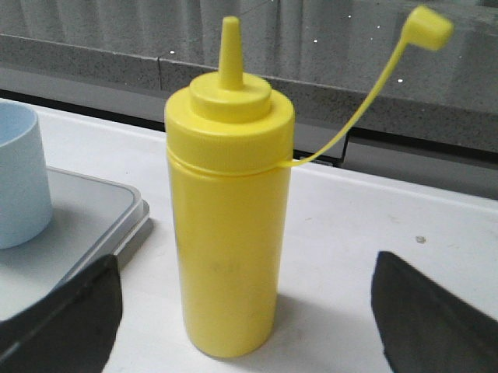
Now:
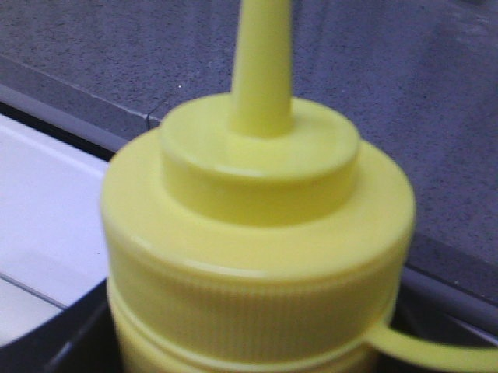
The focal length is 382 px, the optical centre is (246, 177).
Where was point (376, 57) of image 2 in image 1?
[341, 26]
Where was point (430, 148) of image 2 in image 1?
hidden
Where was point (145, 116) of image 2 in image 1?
[156, 59]
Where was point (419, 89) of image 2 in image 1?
[380, 37]
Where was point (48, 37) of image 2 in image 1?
[75, 31]
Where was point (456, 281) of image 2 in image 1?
[430, 137]
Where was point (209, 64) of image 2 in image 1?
[204, 35]
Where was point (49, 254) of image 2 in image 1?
[87, 173]
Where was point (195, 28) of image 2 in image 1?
[190, 21]
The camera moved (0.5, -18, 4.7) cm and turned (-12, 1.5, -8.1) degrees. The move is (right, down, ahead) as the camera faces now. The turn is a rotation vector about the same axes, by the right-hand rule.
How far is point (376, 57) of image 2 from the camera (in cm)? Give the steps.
In image 1: (341, 26)
Lens distortion: small
Without the rotation = (341, 26) rotated by (12, -1.5, 8.1) degrees = (369, -58)
Parallax in y = -58 - 57 = -115 px
Pixels from centre = -58 - 177 = -235 px
Depth = (focal length * move down - pixels from centre * move ahead) / parallax = (382 * (-18) - (-235) * 4.7) / (-115) = (-6876 - (-1104.5)) / (-115) = -5771.5 / (-115) = 50.2 cm
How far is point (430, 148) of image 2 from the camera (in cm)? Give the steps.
In image 1: hidden, so can't triangulate
Depth by eye ≈ 38.8 cm
